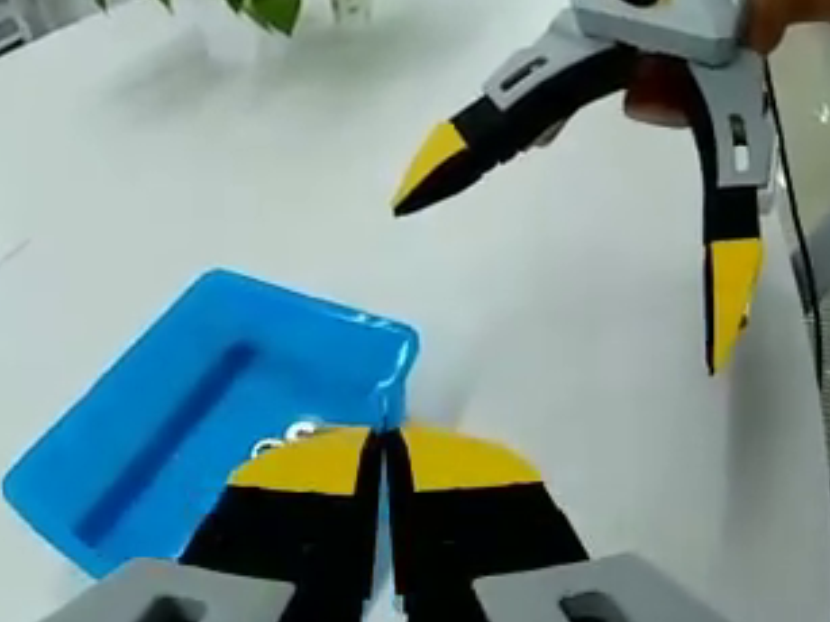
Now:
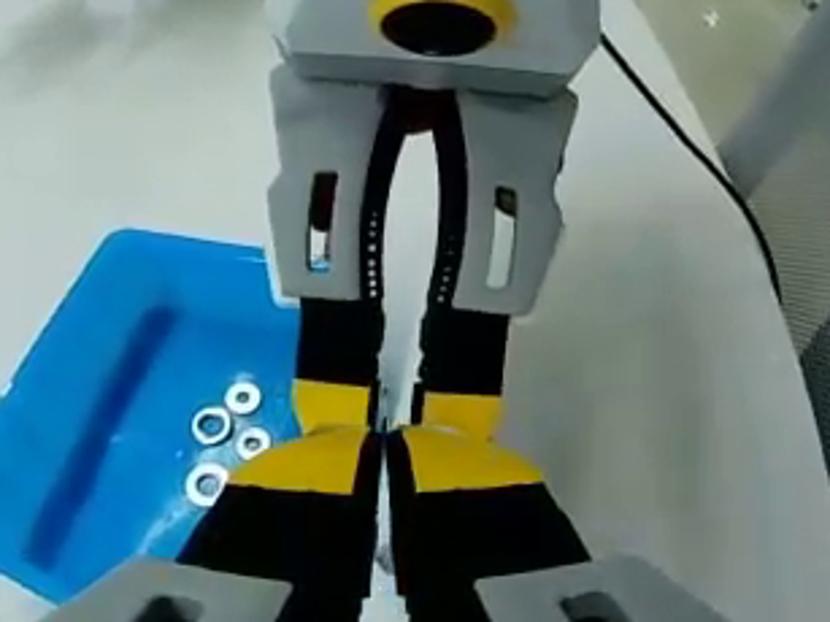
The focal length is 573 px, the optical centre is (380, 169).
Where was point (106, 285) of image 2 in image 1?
[196, 316]
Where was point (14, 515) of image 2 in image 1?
[74, 498]
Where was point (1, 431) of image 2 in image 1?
[77, 425]
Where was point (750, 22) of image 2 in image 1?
out of view
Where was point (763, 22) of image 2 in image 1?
out of view
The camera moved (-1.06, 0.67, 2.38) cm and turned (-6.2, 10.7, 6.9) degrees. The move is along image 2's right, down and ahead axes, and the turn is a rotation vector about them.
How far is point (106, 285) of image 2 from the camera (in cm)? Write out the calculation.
In image 1: (196, 316)
Lens distortion: too large to triangulate
Depth ~ 24.0 cm
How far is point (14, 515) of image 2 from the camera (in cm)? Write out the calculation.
In image 1: (74, 498)
Lens distortion: too large to triangulate
Depth ~ 16.4 cm
